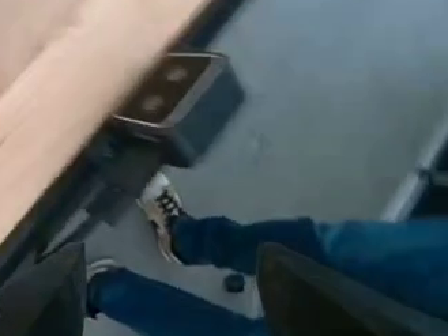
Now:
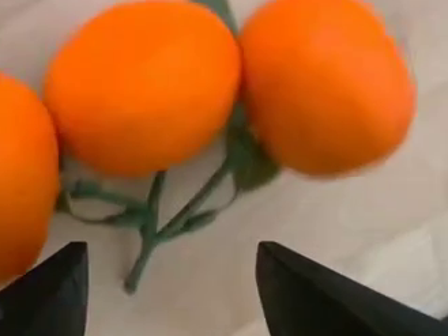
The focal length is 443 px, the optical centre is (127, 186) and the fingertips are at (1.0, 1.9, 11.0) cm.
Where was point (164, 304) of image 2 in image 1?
out of view
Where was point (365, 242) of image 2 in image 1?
[70, 0]
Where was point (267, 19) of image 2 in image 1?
out of view
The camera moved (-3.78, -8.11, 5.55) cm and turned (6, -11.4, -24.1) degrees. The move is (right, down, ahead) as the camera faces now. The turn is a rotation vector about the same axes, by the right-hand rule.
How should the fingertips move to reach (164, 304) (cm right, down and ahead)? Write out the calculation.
Same point in image 1: out of view, so can't triangulate
Depth ≈ 14.2 cm
Right of the camera = (x − centre x) × depth / focal length = (164 − 127) × 14.2 / 443 = 1.2 cm
Down from the camera = (y − centre y) × depth / focal length = (304 − 186) × 14.2 / 443 = 3.8 cm
Offset = (right, down, depth) − fingertips = (1.2, 3.8, 14.2) − (1.0, 1.9, 11.0) = (0.2, 1.9, 3.2) cm
Would the fingertips close on that exact spot? no
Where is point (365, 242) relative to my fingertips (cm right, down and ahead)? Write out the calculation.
Same point in image 1: (70, 0)
Lens distortion: small
With the camera's turn undone = (70, 0) rotated by (-6, 11.4, 24.1) degrees = (226, 61)
Disparity in y = 61 − 242 = -181 px
Pixels from centre = 61 − 186 = -125 px
Depth = (focal length × move down − pixels from centre × move ahead) / disparity = (443 × (-8.11) − (-125) × 5.55) / (-181) = (-3592.73 − (-693.75)) / (-181) = -2898.98 / (-181) = 16.0 cm
Right of the camera = (x − centre x) × depth / focal length = (365 − 127) × 16.0 / 443 = 8.6 cm
Down from the camera = (y − centre y) × depth / focal length = (242 − 186) × 16.0 / 443 = 2.0 cm
Offset = (right, down, depth) − fingertips = (8.6, 2.0, 16.0) − (1.0, 1.9, 11.0) = (7.6, 0.1, 5.0) cm
Would the fingertips close on that exact spot? no
